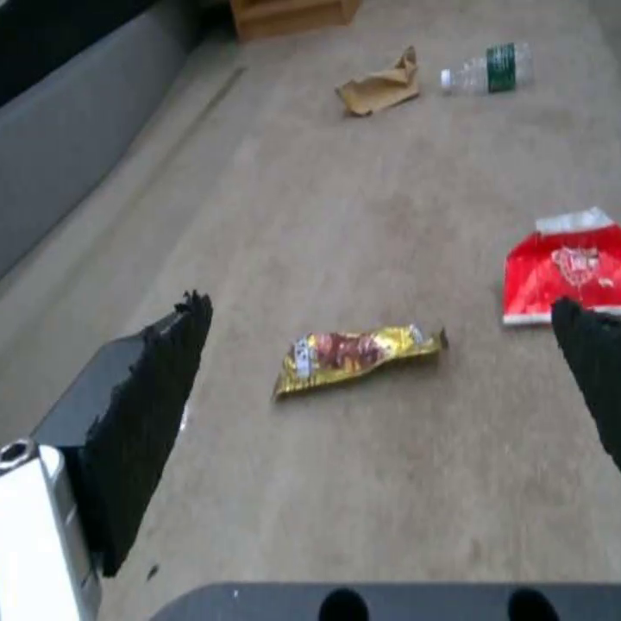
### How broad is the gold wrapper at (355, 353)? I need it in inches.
Around 2.0 in, I'd say.

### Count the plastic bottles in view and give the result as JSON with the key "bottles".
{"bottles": 1}

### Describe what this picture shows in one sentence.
A gripper with dark, rough-edged fingers is held above a beige floor scattered with litter, including a shiny snack wrapper, a red packet, a crumpled brown piece of packaging and a clear plastic bottle.

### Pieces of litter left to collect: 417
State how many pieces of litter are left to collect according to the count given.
There are 417 pieces of litter left to collect.

